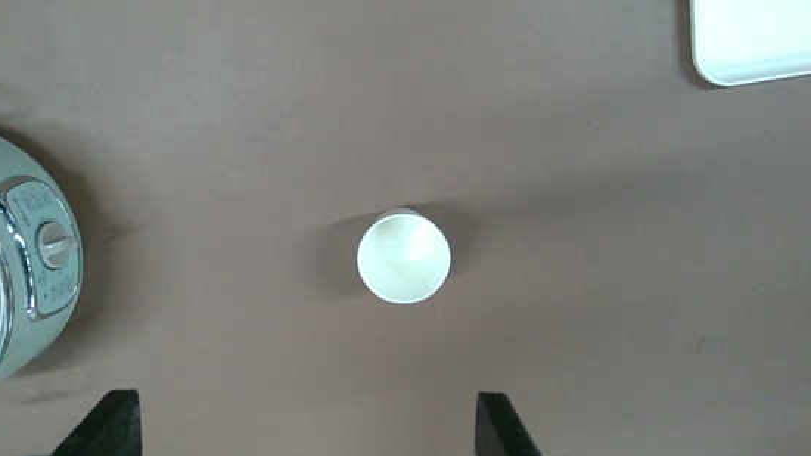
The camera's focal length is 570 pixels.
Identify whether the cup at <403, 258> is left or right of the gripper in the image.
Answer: Right
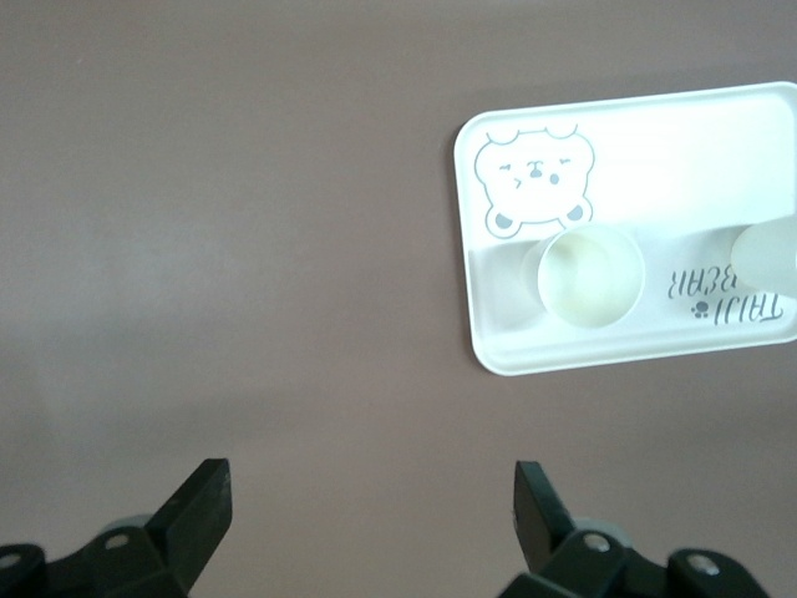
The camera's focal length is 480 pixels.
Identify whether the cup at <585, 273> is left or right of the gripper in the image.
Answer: Right
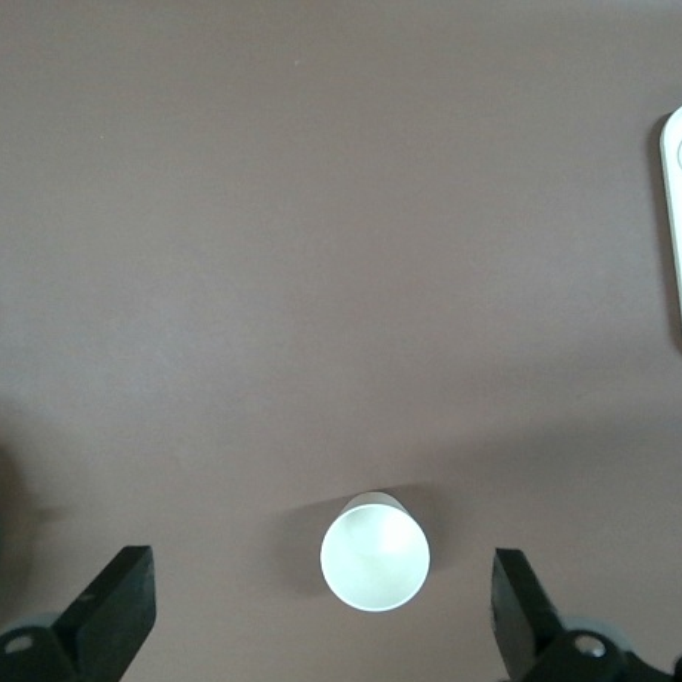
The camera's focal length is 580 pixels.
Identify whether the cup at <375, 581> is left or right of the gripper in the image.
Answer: Right
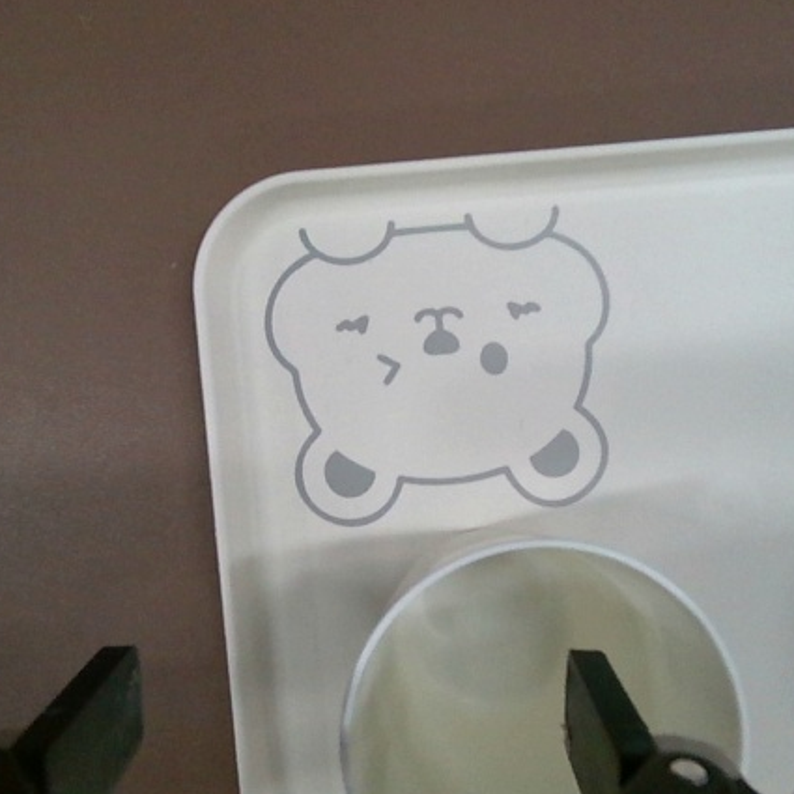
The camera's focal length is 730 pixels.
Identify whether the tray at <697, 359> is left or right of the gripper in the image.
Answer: Right
